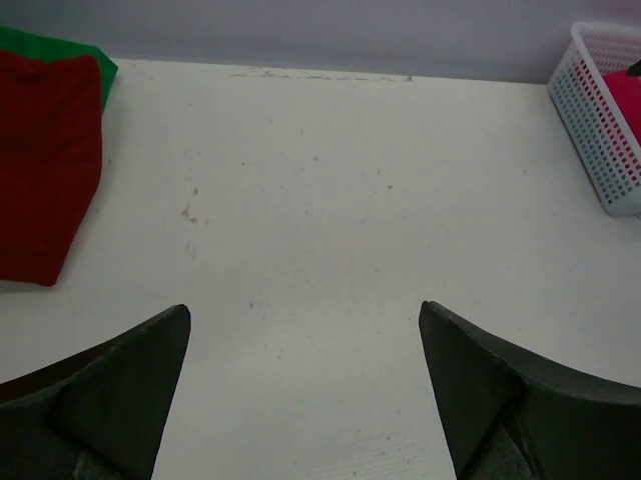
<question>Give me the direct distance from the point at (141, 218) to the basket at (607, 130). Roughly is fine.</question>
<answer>27 inches</answer>
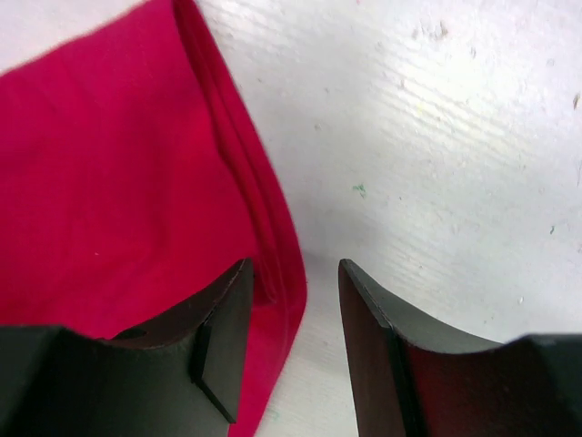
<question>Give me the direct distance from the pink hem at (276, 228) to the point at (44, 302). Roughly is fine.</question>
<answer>5 inches</answer>
